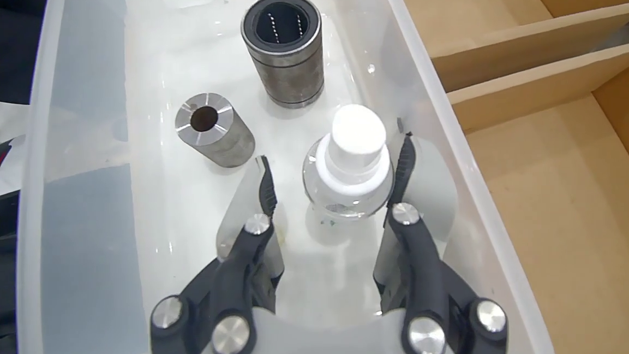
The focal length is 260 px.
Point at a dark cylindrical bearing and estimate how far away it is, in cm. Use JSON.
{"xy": [282, 28], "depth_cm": 18.4}
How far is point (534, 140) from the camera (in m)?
0.21
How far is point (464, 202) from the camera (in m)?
0.11
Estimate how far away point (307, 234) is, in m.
0.19
